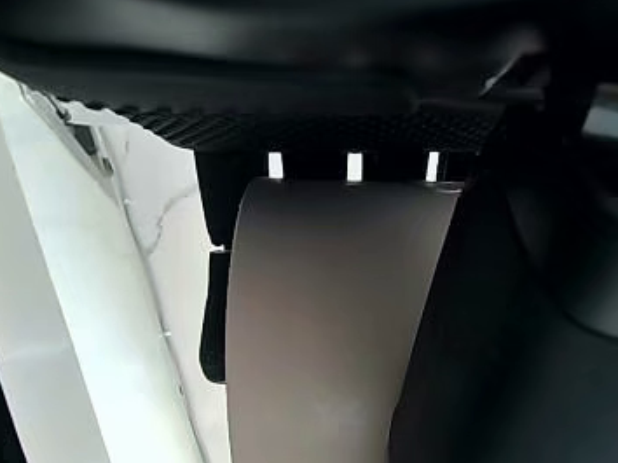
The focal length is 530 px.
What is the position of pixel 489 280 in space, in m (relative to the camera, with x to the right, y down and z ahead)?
(0.021, 0.006, 0.059)

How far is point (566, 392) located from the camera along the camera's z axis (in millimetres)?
53

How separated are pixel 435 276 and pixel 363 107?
26mm

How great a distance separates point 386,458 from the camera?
85 millimetres

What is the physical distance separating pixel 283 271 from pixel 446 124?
0.128 ft

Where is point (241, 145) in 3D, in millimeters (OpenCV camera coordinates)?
(-12, -16, 100)

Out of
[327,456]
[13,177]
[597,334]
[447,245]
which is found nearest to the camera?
[597,334]

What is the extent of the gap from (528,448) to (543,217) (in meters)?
0.026

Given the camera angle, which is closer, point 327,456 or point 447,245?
point 447,245

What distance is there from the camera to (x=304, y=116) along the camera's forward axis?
71 millimetres

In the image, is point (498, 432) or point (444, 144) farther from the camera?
point (444, 144)

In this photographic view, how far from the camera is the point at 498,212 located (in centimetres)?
5.8

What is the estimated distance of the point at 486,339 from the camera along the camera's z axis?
5.8cm

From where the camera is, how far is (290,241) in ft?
0.335

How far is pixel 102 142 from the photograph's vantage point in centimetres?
79.8

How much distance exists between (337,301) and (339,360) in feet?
0.035

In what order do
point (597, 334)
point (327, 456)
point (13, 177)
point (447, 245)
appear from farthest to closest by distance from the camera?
point (13, 177)
point (327, 456)
point (447, 245)
point (597, 334)

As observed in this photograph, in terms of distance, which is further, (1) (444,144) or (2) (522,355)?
(1) (444,144)

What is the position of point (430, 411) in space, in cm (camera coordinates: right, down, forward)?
(1.6, 2.4, 6.8)

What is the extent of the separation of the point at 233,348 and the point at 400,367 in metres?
0.031

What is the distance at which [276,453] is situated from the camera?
0.096 metres

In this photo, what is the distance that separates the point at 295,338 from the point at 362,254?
20 mm

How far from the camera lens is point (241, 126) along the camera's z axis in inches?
3.44
